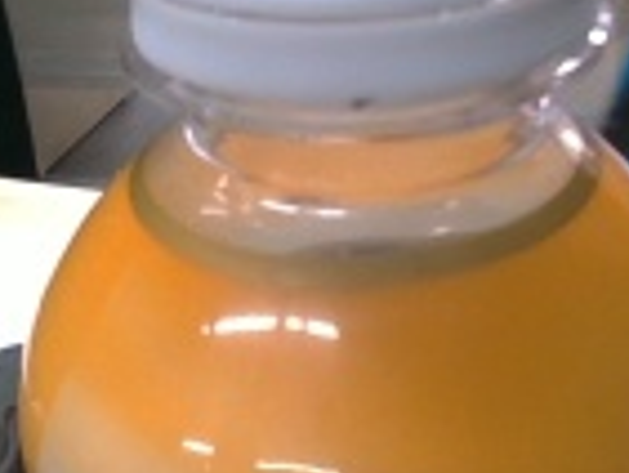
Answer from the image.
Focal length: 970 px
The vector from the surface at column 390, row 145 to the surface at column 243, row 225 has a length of one centimetre.
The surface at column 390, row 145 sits six centimetres from the camera.
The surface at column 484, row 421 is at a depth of six centimetres.
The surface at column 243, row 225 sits seven centimetres from the camera.
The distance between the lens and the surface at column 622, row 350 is seven centimetres.
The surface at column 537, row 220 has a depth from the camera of seven centimetres.
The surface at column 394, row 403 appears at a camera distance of six centimetres.
